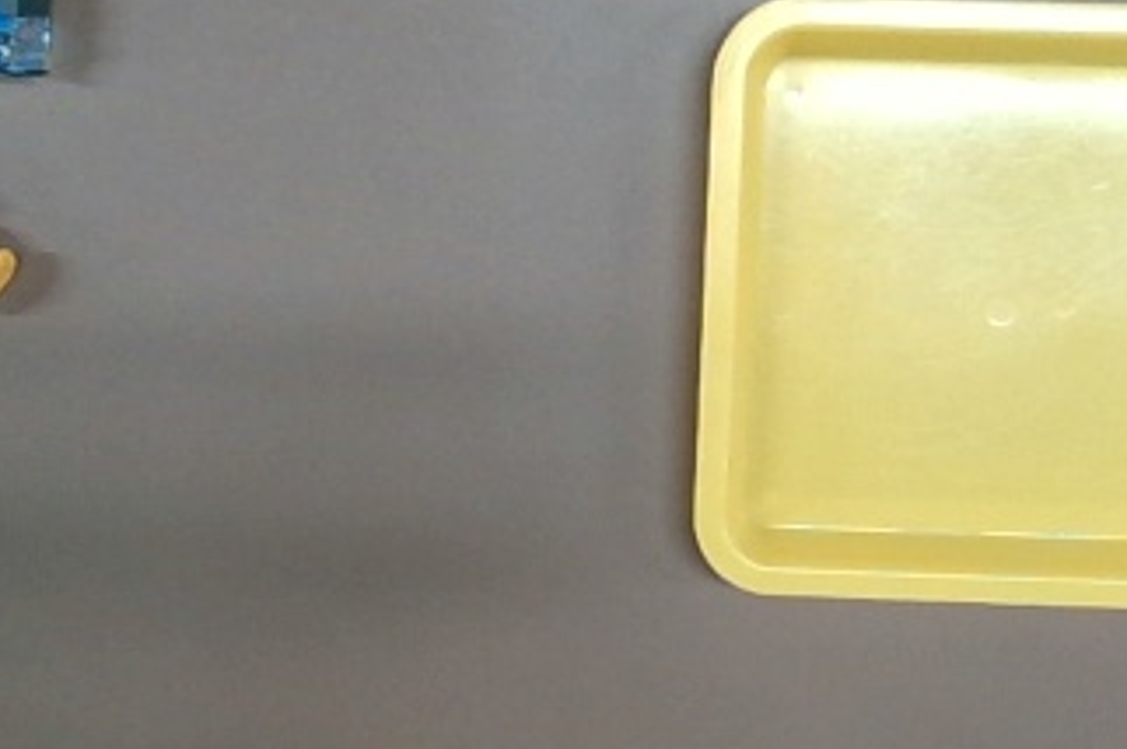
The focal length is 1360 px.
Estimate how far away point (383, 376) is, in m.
0.64
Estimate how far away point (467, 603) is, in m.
0.66
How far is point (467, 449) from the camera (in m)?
0.64
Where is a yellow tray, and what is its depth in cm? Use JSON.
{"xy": [1058, 316], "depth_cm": 61.7}
